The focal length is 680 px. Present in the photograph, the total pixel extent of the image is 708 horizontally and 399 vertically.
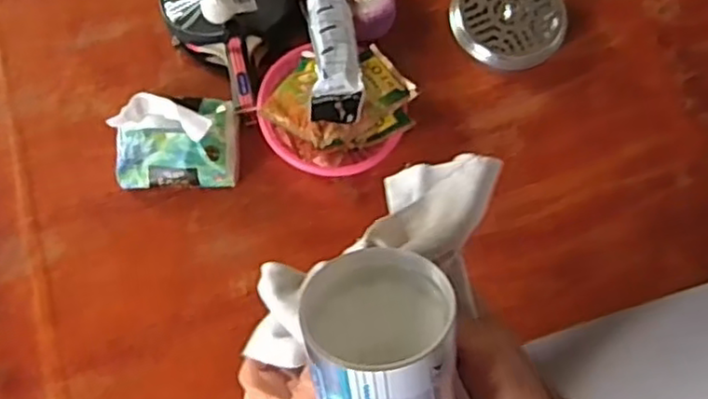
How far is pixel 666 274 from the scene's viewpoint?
826 millimetres

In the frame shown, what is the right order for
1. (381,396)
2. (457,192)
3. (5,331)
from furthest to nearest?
(5,331)
(457,192)
(381,396)

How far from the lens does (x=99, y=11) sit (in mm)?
889

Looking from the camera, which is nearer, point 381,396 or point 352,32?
point 381,396

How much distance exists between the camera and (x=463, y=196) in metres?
0.334

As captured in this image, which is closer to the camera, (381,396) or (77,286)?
(381,396)

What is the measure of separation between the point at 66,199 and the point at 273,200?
0.246 metres

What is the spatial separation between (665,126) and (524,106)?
0.580 feet

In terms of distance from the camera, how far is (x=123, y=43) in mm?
877

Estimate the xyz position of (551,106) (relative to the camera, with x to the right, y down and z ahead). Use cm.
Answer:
(25.2, -11.8, 87.2)

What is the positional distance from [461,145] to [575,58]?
0.614 ft

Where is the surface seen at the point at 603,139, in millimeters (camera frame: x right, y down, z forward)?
(315, -76, 865)

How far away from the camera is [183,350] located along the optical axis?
2.498ft

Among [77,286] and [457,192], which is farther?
[77,286]

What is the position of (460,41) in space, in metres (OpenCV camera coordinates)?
(0.134, -0.198, 0.857)

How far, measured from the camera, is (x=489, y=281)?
814 millimetres

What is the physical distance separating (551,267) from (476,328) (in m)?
0.514

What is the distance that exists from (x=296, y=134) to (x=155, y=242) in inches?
8.15

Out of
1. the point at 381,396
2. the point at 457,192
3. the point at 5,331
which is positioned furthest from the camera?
the point at 5,331

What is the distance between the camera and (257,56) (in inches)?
33.55

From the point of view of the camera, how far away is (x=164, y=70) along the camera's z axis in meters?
0.869

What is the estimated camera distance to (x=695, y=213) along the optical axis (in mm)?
821

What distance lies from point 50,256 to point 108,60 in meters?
0.258
